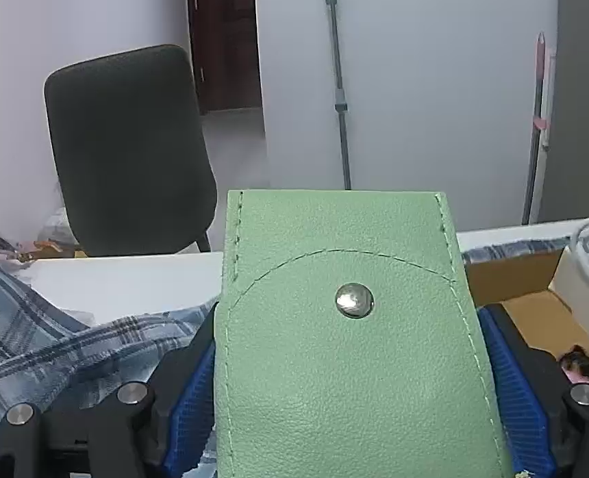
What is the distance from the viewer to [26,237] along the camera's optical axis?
5.775 ft

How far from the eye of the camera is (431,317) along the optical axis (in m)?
0.101

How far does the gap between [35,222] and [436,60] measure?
1937mm

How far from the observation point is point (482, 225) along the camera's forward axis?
4.642 ft

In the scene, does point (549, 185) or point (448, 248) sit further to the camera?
point (549, 185)

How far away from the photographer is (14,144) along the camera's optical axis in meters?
1.641

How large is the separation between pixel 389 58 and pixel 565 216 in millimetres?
752

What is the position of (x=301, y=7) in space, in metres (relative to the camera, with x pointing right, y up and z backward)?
(0.003, 0.687, -1.123)

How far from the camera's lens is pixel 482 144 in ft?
4.152

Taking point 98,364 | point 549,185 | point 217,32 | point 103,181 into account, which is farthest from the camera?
point 217,32

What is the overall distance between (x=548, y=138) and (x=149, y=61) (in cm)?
124.3

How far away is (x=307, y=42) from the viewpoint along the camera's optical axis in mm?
1176

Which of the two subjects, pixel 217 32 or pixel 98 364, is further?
pixel 217 32

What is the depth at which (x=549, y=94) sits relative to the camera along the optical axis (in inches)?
44.73

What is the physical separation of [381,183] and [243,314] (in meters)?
1.324

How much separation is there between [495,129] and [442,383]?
1.356 meters

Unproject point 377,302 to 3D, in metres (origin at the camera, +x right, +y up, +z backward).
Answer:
(0.020, -0.016, -0.103)

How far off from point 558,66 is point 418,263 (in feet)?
4.429

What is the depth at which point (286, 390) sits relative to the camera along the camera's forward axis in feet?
0.306

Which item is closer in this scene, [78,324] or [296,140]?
[78,324]

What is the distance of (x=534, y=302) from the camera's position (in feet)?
0.918

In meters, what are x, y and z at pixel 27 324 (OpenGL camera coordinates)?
(-0.161, -0.054, -0.212)

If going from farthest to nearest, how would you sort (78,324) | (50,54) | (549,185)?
(50,54) → (549,185) → (78,324)
